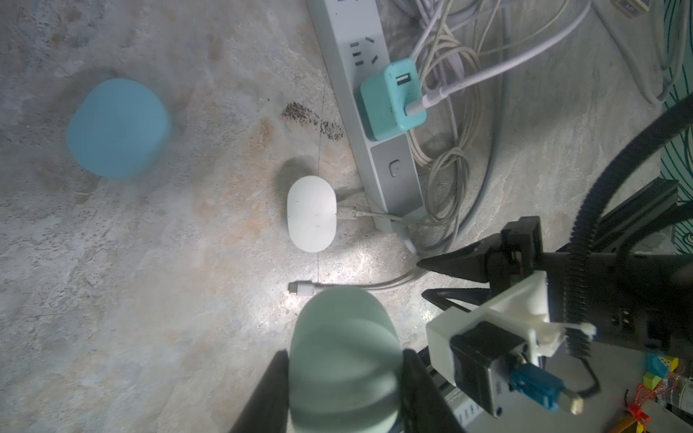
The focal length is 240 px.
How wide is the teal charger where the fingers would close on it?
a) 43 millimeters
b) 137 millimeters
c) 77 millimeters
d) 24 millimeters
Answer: a
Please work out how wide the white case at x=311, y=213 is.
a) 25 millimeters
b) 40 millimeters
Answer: b
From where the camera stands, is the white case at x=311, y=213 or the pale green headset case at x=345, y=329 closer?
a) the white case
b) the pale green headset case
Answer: b
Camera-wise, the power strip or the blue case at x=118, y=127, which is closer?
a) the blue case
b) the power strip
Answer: a
